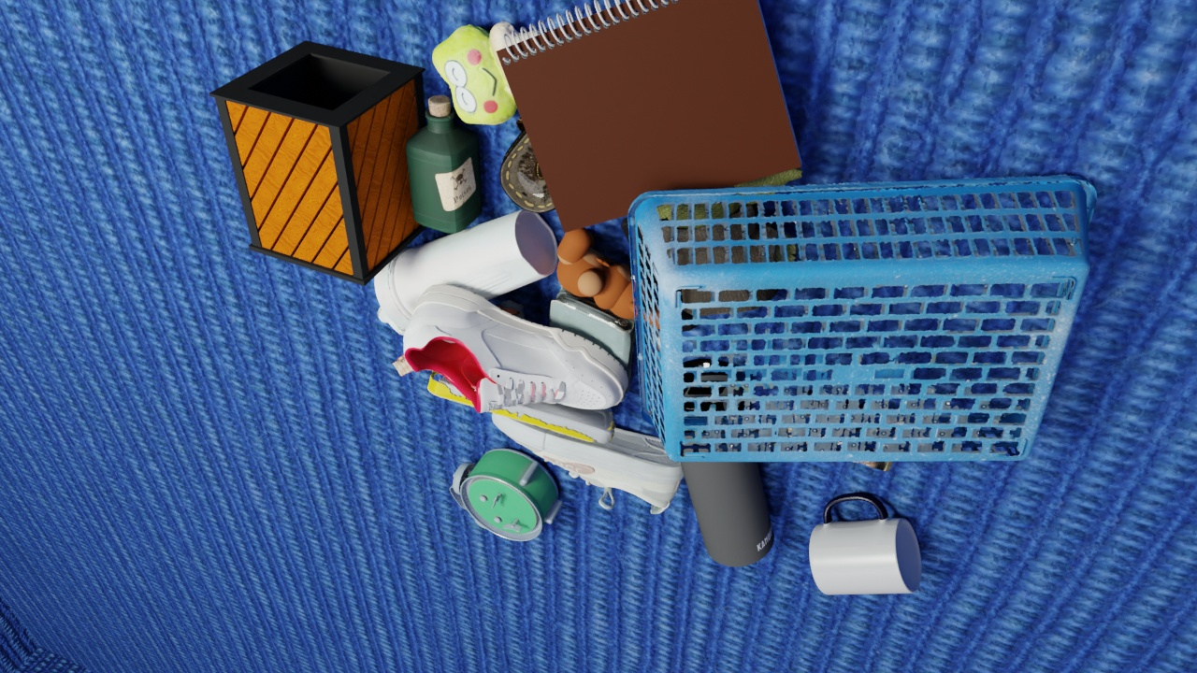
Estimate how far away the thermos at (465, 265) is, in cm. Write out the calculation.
Opposite edges: (378, 303), (554, 235)
Actual size across the view ≈ 20.3 cm
Apparent size = √((554 − 378)² + (303 − 235)²) = 189 px
Focal length ≈ 860 px
Depth = focal length × actual size ÷ apparent size = 860 × 20.3 ÷ 189 = 92.4 cm
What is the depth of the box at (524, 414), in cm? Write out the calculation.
Opposite edges: (428, 390), (614, 430)
Actual size across the view ≈ 21.3 cm
Apparent size = √((614 − 428)² + (430 − 390)²) = 190 px
Depth = focal length × actual size ÷ apparent size = 860 × 21.3 ÷ 190 = 96.4 cm
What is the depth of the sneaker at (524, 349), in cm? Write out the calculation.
Opposite edges: (411, 317), (620, 403)
Actual size across the view ≈ 23.2 cm
Apparent size = √((620 − 411)² + (403 − 317)²) = 226 px
Depth = focal length × actual size ÷ apparent size = 860 × 23.2 ÷ 226 = 88.3 cm
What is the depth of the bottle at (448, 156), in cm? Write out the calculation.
Opposite edges: (440, 95), (445, 233)
Actual size across the view ≈ 13.8 cm
Apparent size = √((445 − 440)² + (233 − 95)²) = 138 px
Depth = focal length × actual size ÷ apparent size = 860 × 13.8 ÷ 138 = 86.0 cm
